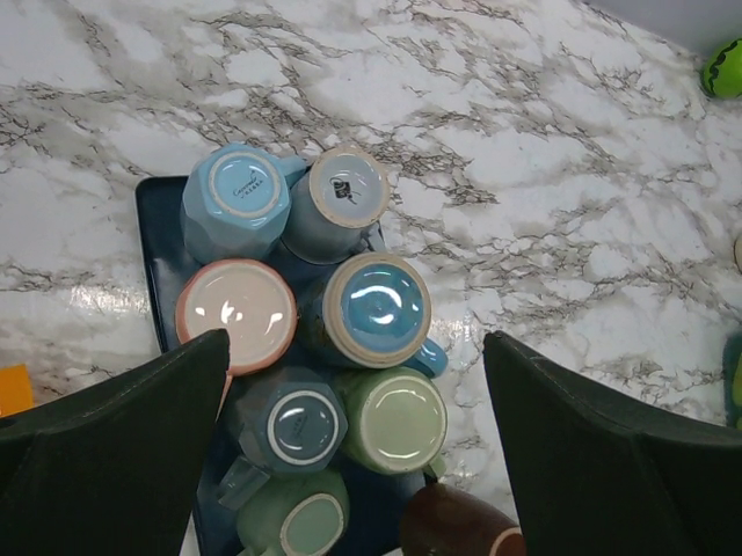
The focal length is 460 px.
Input: In image pixel coordinates, with x growing rightward, does the green mug at column 295, row 516 have a smaller x value than the brown mug at column 446, row 521?
Output: Yes.
Input: Suppose this picture is shown in a mirrored, selfie-style preview. Does the green mug at column 295, row 516 appear on the right or left side of the brown mug at column 446, row 521?
Output: Right.
